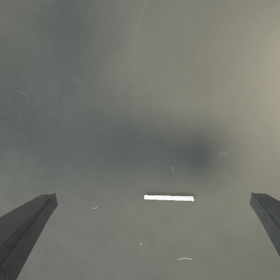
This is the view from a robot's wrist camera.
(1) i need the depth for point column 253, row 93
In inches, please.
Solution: around 4 inches
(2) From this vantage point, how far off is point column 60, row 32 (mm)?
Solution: around 141 millimeters
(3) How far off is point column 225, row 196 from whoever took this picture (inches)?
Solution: around 5 inches
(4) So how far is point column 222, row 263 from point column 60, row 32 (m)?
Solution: around 0.21 meters
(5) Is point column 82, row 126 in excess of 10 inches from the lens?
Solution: no
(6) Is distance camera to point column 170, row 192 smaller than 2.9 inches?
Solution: no
